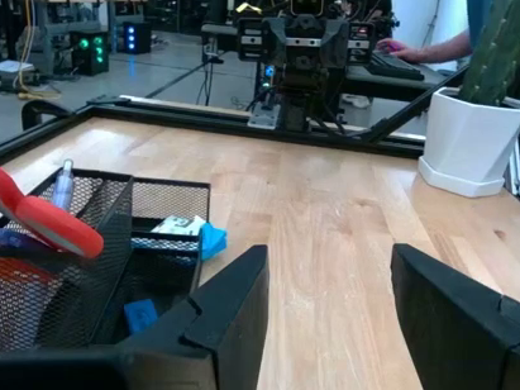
1. Where does the blue pen near (x=65, y=182) sit laterally compared with the fingertips? Use a full sentence.
The lateral move that lines the hand up with the blue pen near (x=65, y=182) is 15.2 centimetres left.
2. Measure the sideways offset of the small blue eraser near (x=141, y=310) from the jaws. Use a full sentence.
The left/right displacement of the small blue eraser near (x=141, y=310) relative to the tool tip is 11.9 centimetres left.
3. Along the gripper's forward direction, how far do the fingertips have left to the small blue eraser near (x=141, y=310)? Use a full sentence.
The fingertips would come level with the small blue eraser near (x=141, y=310) after a forward move of 15.3 centimetres.
4. Please estimate how far the blue pen near (x=65, y=182) lies ahead of the gripper tips along its pointing axis. Use a full sentence.
The approach-axis offset between the TCP and the blue pen near (x=65, y=182) is 14.5 centimetres.
5. As the gripper's camera sees it, which way, up or down, to aim at the small blue eraser near (x=141, y=310)? Use a full sentence.
Pointing the TCP at the small blue eraser near (x=141, y=310) means moving it in the image down.
